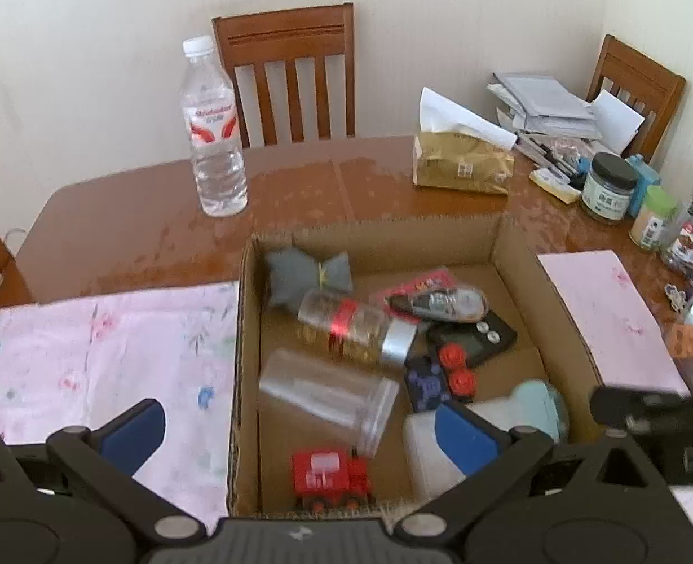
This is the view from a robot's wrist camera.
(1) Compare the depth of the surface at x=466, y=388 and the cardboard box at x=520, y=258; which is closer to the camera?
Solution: surface at x=466, y=388
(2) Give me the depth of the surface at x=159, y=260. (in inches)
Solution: 17.7
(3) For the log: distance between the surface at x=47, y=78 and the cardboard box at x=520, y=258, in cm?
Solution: 136.0
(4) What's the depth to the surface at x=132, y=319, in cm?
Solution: 38.0
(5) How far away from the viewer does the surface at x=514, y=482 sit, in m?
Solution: 0.071
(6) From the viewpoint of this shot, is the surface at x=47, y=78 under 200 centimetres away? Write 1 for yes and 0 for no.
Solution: 1
